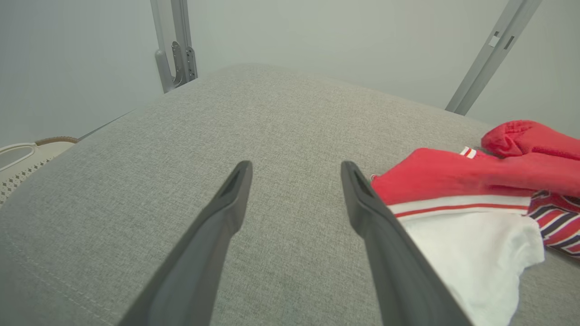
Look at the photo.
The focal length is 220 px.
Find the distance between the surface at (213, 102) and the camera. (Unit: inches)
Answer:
12.0
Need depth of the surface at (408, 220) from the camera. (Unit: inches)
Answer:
7.4
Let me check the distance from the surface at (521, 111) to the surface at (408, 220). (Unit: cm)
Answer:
76.3
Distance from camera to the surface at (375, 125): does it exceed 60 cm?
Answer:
no
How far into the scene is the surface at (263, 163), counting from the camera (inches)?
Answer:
8.9
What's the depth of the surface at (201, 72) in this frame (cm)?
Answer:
83.4
